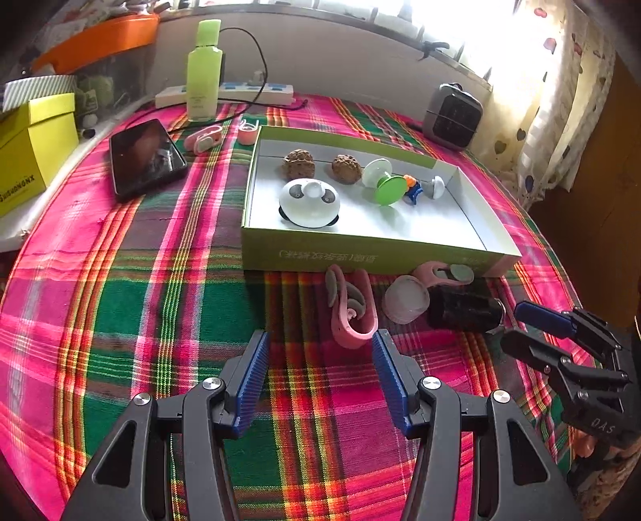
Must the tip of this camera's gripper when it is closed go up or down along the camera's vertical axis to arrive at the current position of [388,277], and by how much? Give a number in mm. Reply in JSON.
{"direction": "up", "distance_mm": 31}

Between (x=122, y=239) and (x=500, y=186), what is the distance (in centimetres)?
59.5

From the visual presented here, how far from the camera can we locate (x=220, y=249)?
151mm

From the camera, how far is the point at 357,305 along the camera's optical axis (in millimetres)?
136

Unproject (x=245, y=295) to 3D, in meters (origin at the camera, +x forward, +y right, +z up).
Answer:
(0.138, -0.043, -0.013)

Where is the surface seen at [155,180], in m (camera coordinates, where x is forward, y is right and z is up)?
(0.170, -0.144, 0.080)

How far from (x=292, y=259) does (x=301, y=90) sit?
1.803 feet

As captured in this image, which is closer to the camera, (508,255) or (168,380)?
(168,380)

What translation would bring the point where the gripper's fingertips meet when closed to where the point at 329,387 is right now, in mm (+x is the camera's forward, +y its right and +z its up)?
(-13, 5, -24)

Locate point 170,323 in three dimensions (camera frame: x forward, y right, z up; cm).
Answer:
(11.7, -8.4, -2.8)

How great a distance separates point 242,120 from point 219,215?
20.1cm

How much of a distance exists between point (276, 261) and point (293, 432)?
9.4 cm

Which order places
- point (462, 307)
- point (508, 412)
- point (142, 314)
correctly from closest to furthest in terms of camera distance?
point (508, 412), point (142, 314), point (462, 307)

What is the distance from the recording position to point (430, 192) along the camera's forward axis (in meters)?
0.257

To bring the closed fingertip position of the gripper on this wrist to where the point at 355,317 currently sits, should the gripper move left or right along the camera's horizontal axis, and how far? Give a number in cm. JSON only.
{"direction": "right", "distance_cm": 2.0}

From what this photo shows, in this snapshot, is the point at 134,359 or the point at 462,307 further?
the point at 462,307

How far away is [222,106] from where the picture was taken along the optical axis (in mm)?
314

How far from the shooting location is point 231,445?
3.54 inches

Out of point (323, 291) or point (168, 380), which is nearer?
point (168, 380)

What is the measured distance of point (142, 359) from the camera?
3.98 inches

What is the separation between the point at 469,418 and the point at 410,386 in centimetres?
2.5

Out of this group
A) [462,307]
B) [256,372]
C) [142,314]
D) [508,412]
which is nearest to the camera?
[508,412]

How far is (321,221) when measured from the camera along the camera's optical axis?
0.175 meters

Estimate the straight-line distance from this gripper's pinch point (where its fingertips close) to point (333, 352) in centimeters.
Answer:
1.1

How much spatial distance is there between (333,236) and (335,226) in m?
0.058

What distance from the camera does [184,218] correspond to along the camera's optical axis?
16.1 centimetres

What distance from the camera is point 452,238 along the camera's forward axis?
216 millimetres
